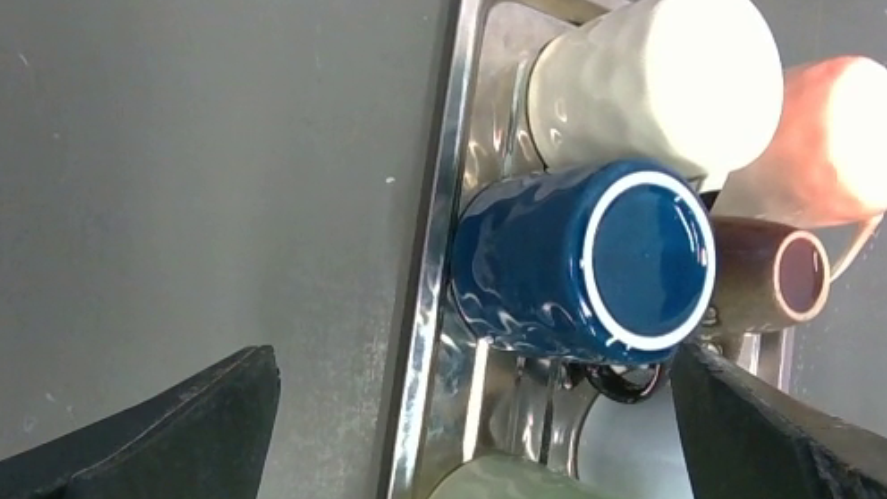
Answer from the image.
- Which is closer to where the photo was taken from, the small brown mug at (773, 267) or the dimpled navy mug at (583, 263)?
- The dimpled navy mug
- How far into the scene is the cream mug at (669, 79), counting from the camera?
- 28.2 cm
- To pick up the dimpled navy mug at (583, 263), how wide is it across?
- 7.7 cm
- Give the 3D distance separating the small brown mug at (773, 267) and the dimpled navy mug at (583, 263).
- 10.6 cm
